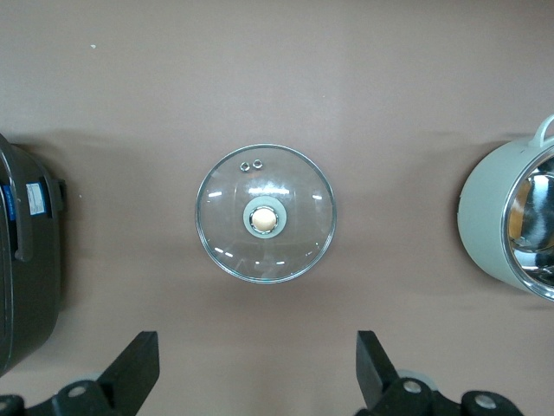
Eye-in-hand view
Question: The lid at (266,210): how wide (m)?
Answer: approximately 0.238 m

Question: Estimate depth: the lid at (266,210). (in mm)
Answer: approximately 518 mm

